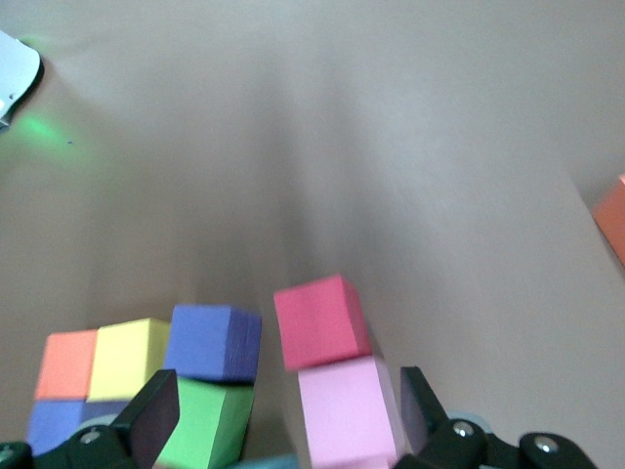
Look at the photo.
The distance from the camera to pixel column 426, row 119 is 15 inches.
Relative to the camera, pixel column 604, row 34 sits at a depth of 14 inches.
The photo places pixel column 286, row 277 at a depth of 15 inches.
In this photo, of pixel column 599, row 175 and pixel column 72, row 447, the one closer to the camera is pixel column 72, row 447.
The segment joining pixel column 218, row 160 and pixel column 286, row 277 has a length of 7 inches.
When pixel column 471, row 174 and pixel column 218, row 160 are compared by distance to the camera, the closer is pixel column 471, row 174.
